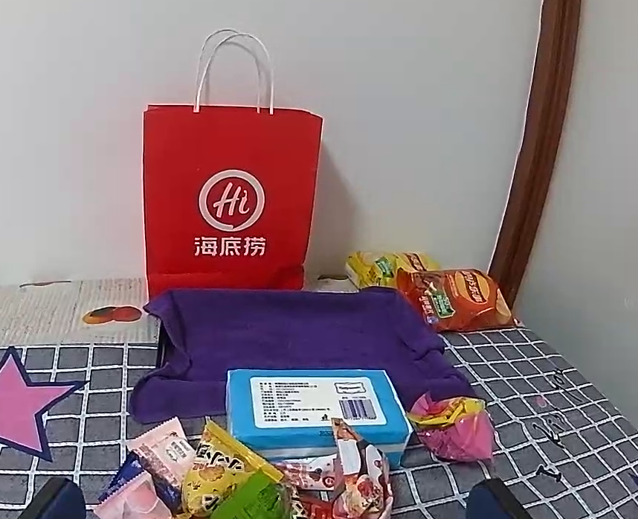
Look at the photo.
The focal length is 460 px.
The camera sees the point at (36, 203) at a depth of 23.2 in.
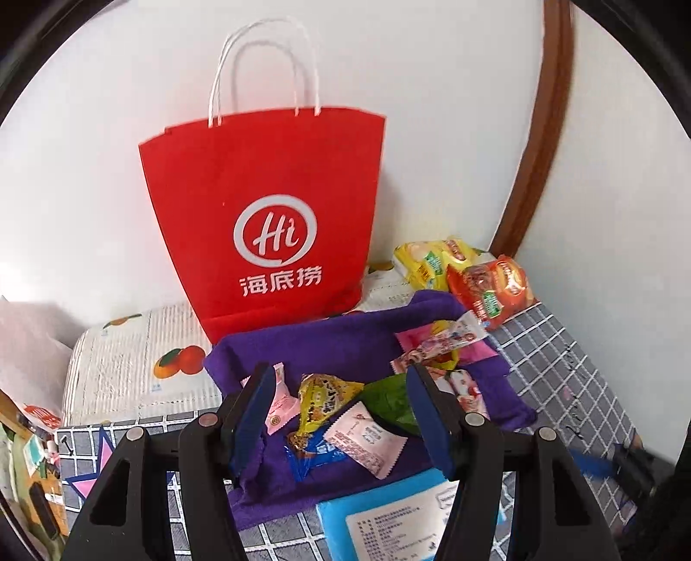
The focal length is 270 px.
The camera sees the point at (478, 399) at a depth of 9.8 in.
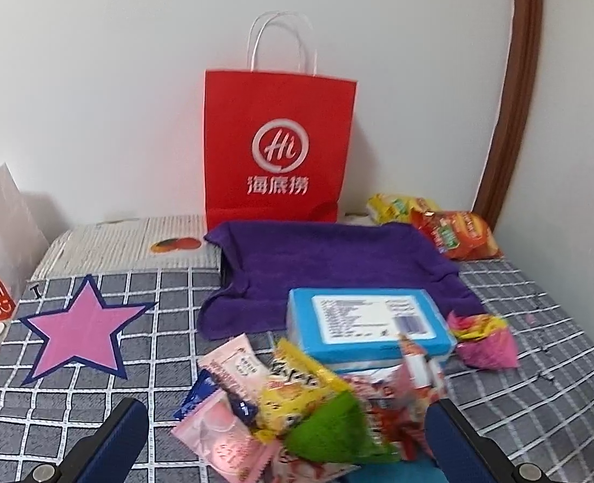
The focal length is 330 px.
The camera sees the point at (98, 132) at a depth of 19.3 in.
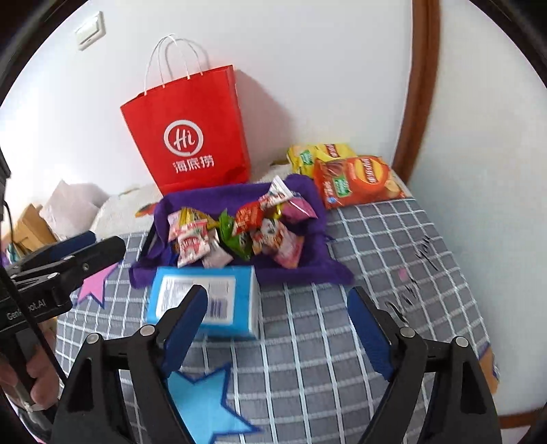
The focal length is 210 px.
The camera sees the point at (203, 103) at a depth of 12.2 in.
